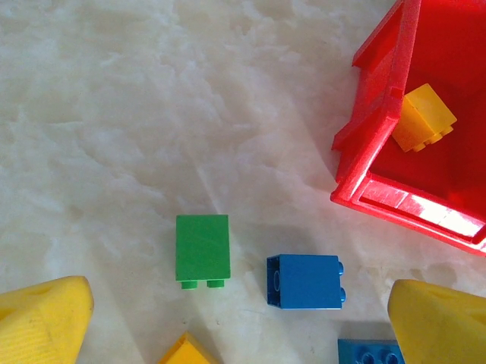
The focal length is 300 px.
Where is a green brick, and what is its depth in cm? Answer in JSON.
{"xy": [203, 246], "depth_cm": 17.6}
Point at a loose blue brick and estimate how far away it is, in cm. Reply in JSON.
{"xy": [305, 281], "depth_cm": 17.9}
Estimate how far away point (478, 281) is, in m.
0.233
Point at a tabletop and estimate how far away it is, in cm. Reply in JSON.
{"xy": [115, 114], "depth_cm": 22.5}
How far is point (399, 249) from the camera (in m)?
0.230
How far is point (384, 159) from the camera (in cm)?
24.8
